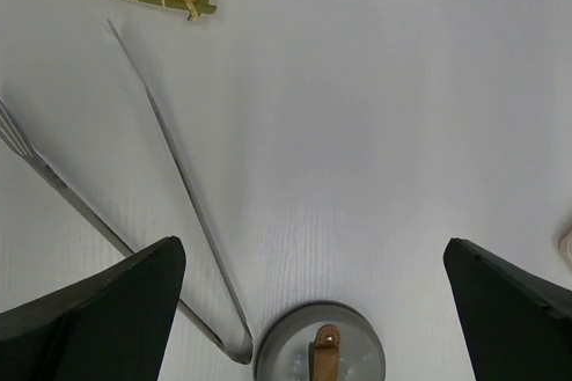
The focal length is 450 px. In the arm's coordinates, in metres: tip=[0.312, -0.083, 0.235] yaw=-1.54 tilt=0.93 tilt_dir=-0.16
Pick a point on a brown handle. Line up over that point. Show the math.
Brown handle: at (328, 337)
Spot straight below the gripper: (251, 224)
Offset right in the image ≈ 0.059 m
Offset up in the image ≈ -0.088 m
Image right, in the arm's axes = (cos(yaw), sin(yaw)) = (cos(-1.54), sin(-1.54)) = (0.031, -1.000)
Image up, in the arm's axes = (-sin(yaw), cos(yaw)) = (1.000, 0.031)
Move = offset right × image right + offset up × image up = 0.059 × (0.031, -1.000) + (-0.088) × (1.000, 0.031) = (-0.086, -0.062) m
New position = tip + move = (0.312, -0.083) + (-0.086, -0.062) = (0.226, -0.145) m
Length of the move = √((-0.086)² + (-0.062)²) = 0.106 m
Lined up already (within 0.02 m)? 0.106 ≥ 0.02, so no
